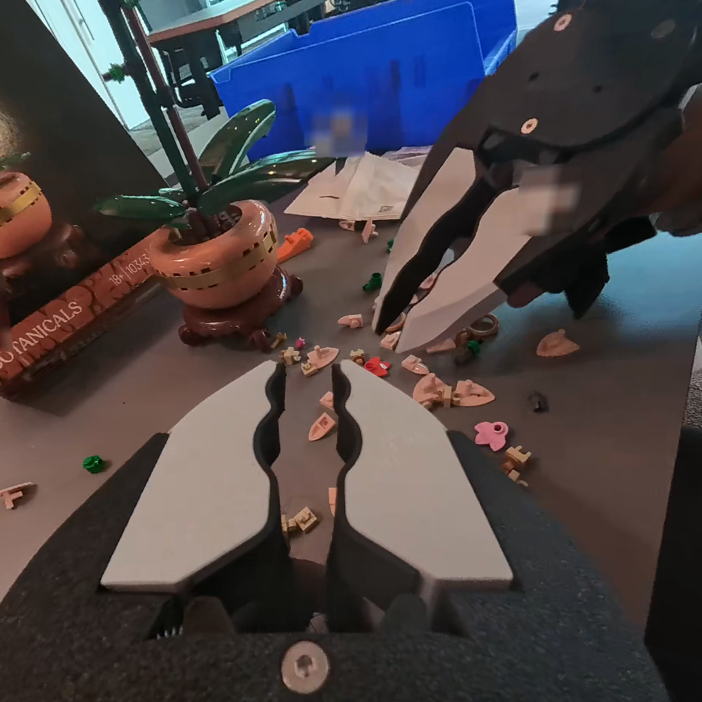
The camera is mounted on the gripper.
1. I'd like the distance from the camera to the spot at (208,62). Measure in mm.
2395 mm
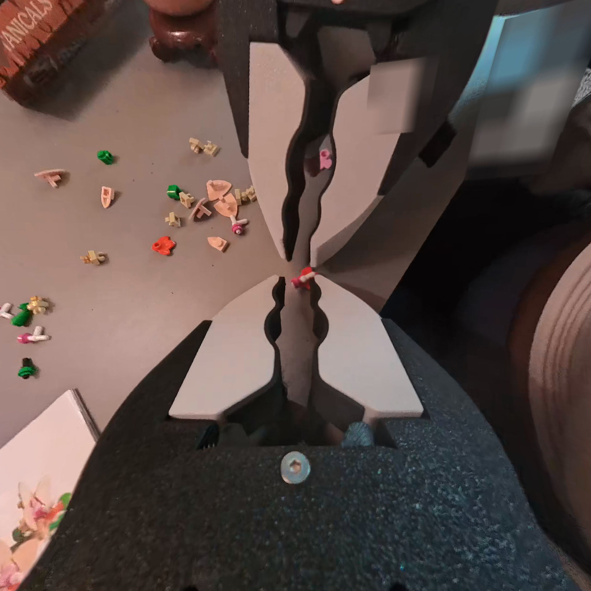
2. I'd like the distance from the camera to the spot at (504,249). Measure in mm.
251 mm
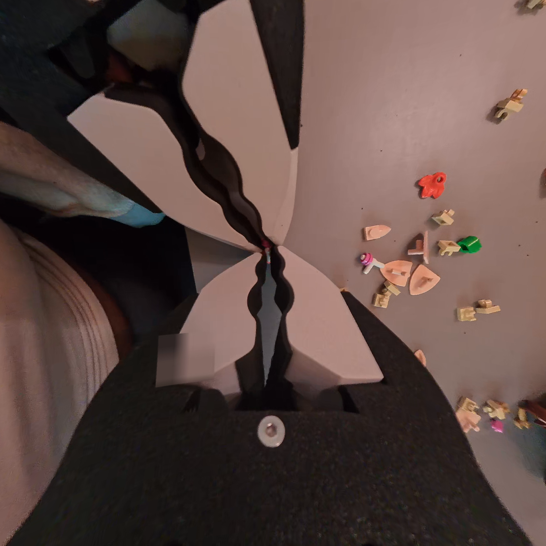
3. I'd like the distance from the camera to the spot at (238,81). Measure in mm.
69 mm
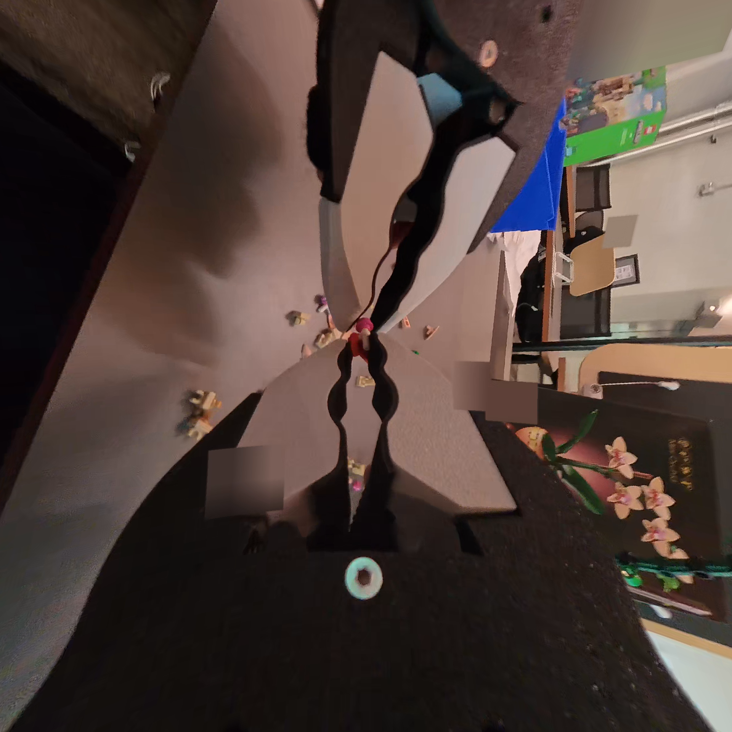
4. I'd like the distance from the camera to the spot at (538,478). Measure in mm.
70 mm
